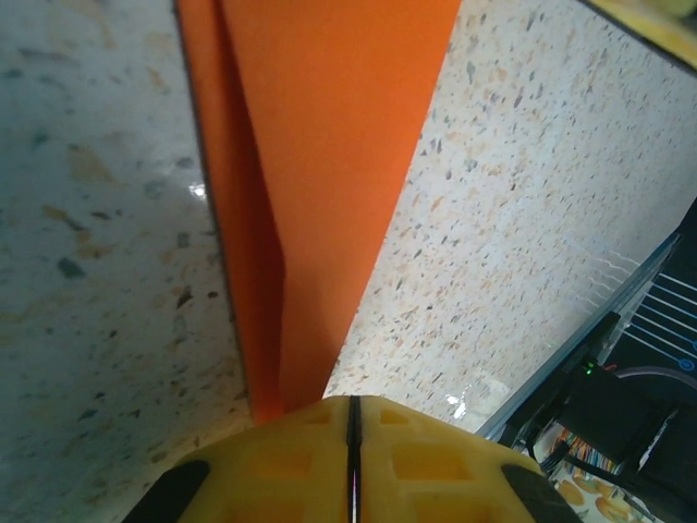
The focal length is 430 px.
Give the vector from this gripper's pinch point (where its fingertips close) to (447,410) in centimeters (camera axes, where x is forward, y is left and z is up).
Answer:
(8.8, -4.1, -3.0)

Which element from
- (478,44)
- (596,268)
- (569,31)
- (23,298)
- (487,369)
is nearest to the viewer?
(23,298)

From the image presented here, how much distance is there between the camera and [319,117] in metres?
0.058

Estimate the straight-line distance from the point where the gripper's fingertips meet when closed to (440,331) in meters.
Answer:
0.050

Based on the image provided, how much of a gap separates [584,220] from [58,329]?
196 millimetres

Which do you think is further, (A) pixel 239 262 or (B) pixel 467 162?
(B) pixel 467 162

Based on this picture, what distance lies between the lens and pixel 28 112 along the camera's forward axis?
0.125ft

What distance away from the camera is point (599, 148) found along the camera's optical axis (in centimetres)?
15.3

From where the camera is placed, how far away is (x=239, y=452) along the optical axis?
0.066 meters

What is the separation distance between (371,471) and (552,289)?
0.177 metres

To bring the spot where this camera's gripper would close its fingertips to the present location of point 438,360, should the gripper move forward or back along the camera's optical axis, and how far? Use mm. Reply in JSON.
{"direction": "forward", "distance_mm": 51}

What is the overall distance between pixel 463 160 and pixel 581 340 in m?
0.347

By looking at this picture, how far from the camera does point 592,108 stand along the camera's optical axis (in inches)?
5.14

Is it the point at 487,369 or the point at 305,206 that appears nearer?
the point at 305,206

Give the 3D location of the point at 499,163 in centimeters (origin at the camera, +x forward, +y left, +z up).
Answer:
(10.5, -3.8, 2.4)

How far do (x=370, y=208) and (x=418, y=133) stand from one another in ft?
0.050

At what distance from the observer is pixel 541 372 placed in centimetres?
30.8

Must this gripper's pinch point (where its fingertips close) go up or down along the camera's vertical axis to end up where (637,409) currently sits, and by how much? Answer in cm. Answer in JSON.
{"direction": "down", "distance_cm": 8.3}

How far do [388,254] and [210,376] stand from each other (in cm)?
4.2

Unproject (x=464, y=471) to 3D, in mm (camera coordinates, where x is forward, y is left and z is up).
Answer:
(62, -17, -31)

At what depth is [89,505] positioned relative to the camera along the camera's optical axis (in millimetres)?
66

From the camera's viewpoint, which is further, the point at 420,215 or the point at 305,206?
the point at 420,215

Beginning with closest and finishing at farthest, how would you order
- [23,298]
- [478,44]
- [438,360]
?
1. [23,298]
2. [478,44]
3. [438,360]

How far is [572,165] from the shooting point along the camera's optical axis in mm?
142

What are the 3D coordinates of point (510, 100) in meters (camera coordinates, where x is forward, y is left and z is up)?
(0.094, -0.036, 0.036)

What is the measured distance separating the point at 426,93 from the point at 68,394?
0.068 meters

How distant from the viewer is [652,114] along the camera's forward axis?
0.181 m
